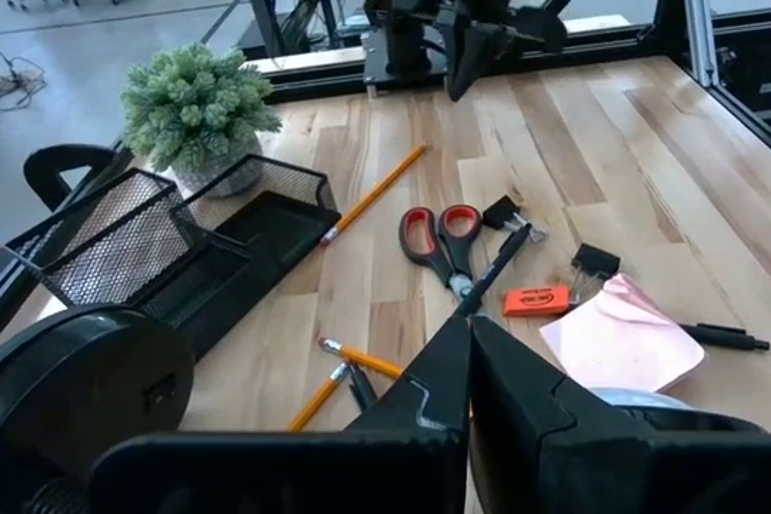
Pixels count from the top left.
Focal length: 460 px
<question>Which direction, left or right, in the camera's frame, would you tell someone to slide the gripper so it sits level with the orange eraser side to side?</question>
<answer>right</answer>
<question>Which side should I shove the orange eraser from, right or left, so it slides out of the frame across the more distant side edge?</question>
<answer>right</answer>
